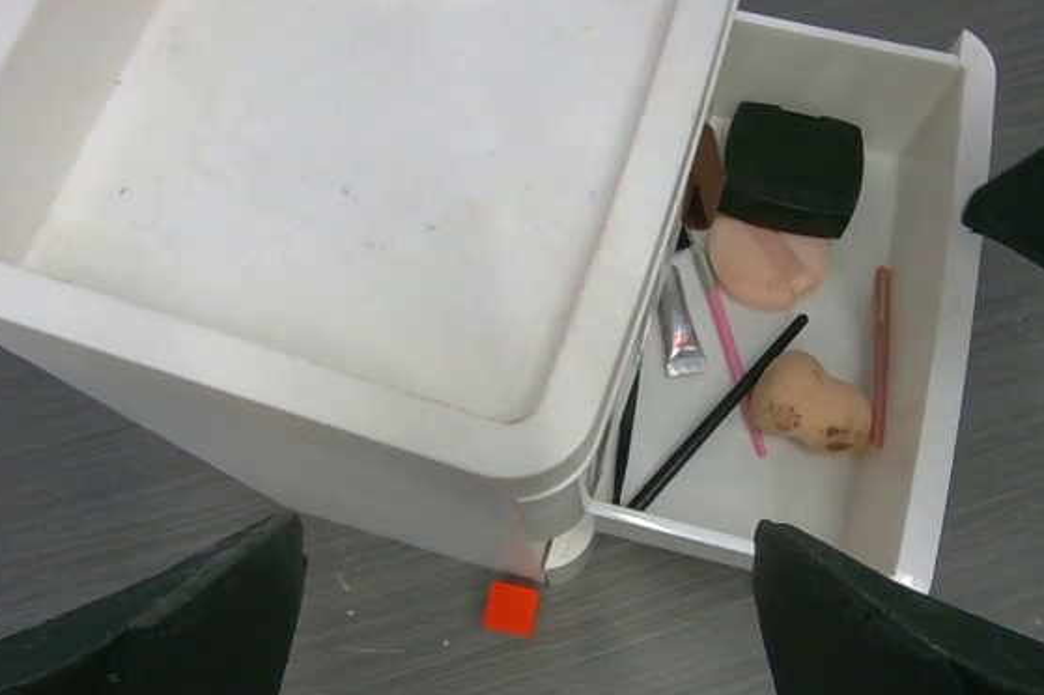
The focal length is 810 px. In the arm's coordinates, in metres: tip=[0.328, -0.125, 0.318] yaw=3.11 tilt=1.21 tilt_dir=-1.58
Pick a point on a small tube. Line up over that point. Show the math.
Small tube: at (686, 355)
Going straight down, the gripper lands at: (557, 652)
Gap right in the picture ≈ 0.064 m
Gap up in the picture ≈ 0.128 m
Picture right, in the arm's axes = (cos(yaw), sin(yaw)) = (cos(3.11), sin(3.11)) = (-1.000, 0.032)
Picture up, in the arm's axes = (-sin(yaw), cos(yaw)) = (-0.032, -1.000)
Move = gap right * picture right + gap up * picture up = 0.064 * (-1.000, 0.032) + 0.128 * (-0.032, -1.000) = (-0.068, -0.126) m
Goal = tip + move = (0.328, -0.125) + (-0.068, -0.126) = (0.260, -0.251) m
Length of the move = sqrt((-0.068)^2 + (-0.126)^2) = 0.143 m
Already lined up (within 0.02 m)? 0.143 >= 0.02, so no
